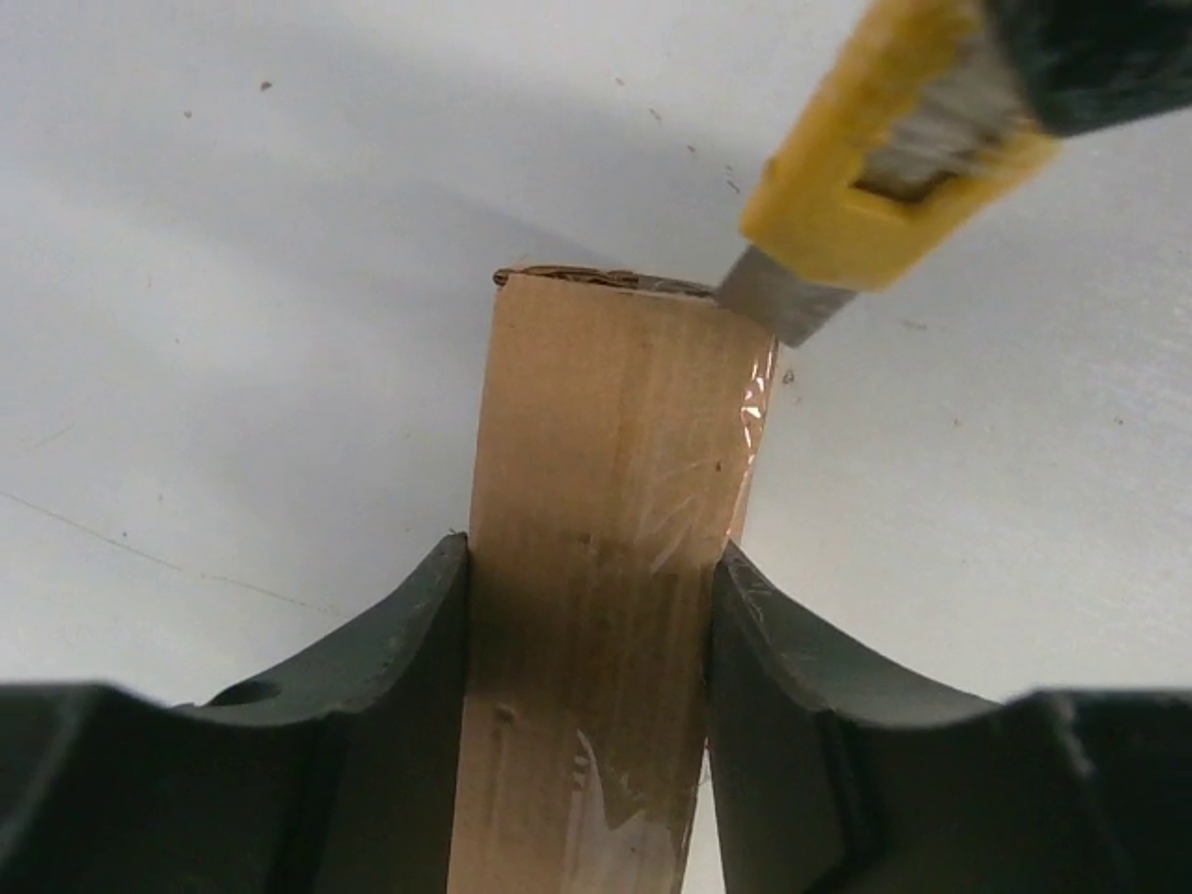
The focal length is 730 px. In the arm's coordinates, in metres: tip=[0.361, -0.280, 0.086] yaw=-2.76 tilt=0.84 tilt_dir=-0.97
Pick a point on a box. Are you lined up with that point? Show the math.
Box: pixel (606, 447)
Spot straight below the gripper: (593, 539)
Offset right in the image ≈ 0.008 m
Offset up in the image ≈ 0.019 m
Image right, in the arm's axes = (cos(yaw), sin(yaw)) = (cos(-2.76), sin(-2.76)) = (-0.928, -0.372)
Image up, in the arm's axes = (-sin(yaw), cos(yaw)) = (0.372, -0.928)
Move = offset right × image right + offset up × image up = 0.008 × (-0.928, -0.372) + 0.019 × (0.372, -0.928) = (0.000, -0.021) m
New position = tip + move = (0.361, -0.280) + (0.000, -0.021) = (0.361, -0.301) m
Distance to move = √(0.000² + (-0.021)²) = 0.021 m
Lined up (within 0.02 m)? 0.021 ≥ 0.02, so no
